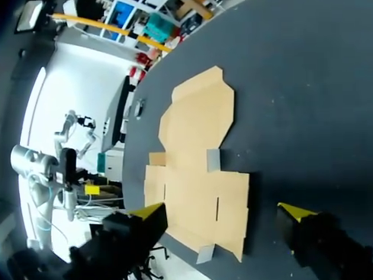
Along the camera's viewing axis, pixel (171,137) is 42.1 cm out.
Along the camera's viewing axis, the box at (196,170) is 32.3 cm out.
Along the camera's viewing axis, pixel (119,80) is 326.5 cm out.
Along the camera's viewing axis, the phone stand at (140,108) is 69.0 cm out.
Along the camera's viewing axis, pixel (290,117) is 18.3 cm out.
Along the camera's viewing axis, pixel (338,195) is 11.2 cm out.
